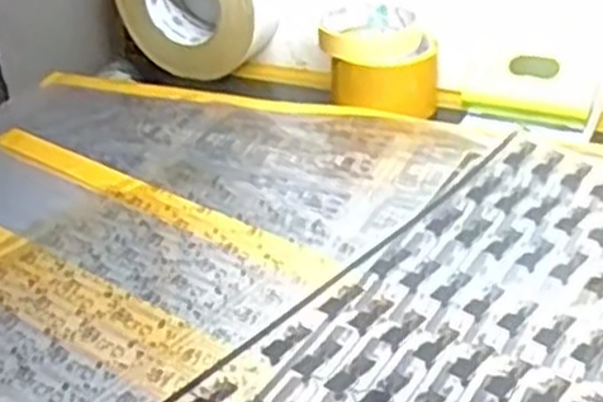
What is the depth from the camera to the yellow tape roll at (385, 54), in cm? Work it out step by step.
Edges: (319, 46), (437, 47)
Real size across the line of sight: about 10.1 cm
Size in pixels = sqrt((437 - 319)^2 + (47 - 46)^2) = 118 px
Focal length: about 920 px
Distance = focal length * real size / size in pixels = 920 * 10.1 / 118 = 78.7 cm
